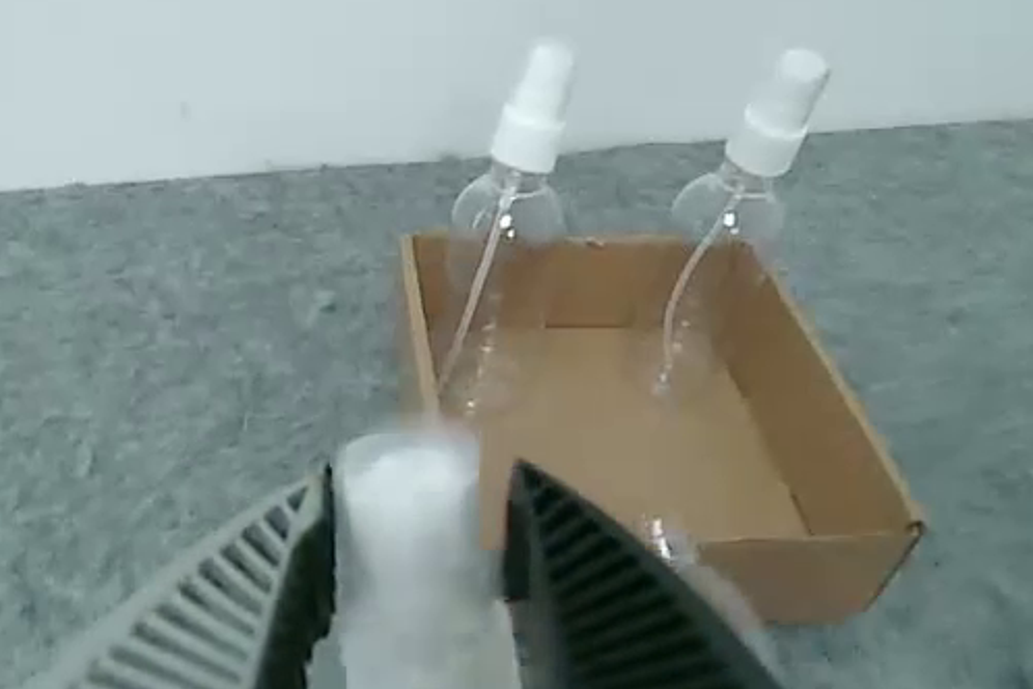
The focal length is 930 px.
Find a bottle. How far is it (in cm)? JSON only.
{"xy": [509, 218], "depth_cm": 37.5}
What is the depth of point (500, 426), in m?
0.417
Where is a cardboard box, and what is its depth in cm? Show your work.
Location: (774, 470)
Edge pixels: (537, 377), (896, 471)
Apparent size = √((896 - 537)² + (471 - 377)²) = 371 px
Real size ≈ 15.5 cm
Distance from the camera = focal length · real size / apparent size = 930 · 15.5 / 371 = 38.9 cm
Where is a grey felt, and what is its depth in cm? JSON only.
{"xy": [42, 384], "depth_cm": 41.5}
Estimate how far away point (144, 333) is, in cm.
44.0
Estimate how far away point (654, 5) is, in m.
0.559
